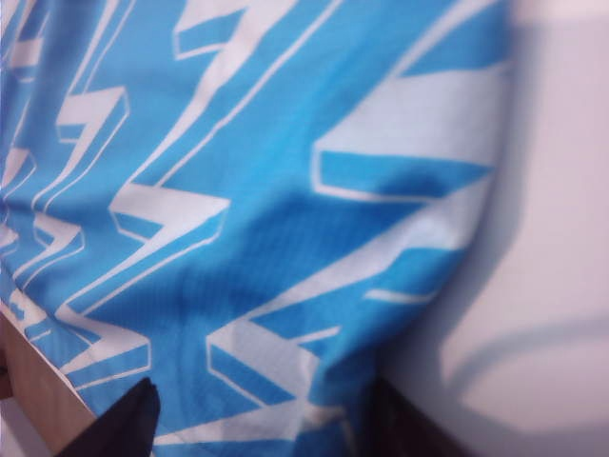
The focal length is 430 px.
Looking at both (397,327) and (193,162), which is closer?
(397,327)

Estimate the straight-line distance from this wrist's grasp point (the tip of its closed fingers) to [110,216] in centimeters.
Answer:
11.1

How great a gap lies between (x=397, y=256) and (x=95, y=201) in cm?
13.9

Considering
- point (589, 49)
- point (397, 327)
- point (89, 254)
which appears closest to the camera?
point (589, 49)

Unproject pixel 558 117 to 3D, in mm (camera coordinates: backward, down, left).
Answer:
(-69, -17, -40)

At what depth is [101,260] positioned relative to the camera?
18.2 cm

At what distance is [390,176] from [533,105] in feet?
0.089

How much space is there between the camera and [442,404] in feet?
0.291

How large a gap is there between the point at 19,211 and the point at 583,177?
282mm

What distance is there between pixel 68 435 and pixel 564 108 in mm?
286

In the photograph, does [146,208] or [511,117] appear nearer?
[511,117]

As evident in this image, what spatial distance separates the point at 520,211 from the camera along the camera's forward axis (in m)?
0.075

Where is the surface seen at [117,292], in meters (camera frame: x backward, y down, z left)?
(-0.169, 0.025, 0.075)

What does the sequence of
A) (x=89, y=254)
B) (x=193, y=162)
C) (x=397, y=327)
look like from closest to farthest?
(x=397, y=327) → (x=193, y=162) → (x=89, y=254)

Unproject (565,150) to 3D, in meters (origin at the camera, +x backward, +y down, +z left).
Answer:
(-0.069, -0.012, -0.041)

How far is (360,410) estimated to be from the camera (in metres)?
0.098

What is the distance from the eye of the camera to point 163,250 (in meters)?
0.147

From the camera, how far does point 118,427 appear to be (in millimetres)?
80

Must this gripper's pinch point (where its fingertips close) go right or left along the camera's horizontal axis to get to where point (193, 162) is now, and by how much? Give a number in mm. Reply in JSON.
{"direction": "left", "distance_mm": 27}

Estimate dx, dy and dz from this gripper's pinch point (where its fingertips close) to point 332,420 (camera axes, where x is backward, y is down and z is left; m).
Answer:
(-0.001, 0.006, -0.014)

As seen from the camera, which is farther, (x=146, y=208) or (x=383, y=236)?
(x=146, y=208)

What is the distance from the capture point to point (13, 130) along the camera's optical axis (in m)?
0.247

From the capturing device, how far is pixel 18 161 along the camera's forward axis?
24.8 centimetres

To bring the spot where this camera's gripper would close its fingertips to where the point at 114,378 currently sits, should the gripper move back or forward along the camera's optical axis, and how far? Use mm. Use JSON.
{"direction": "forward", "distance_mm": 89}

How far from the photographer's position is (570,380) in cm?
7.2

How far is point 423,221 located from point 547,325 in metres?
0.028
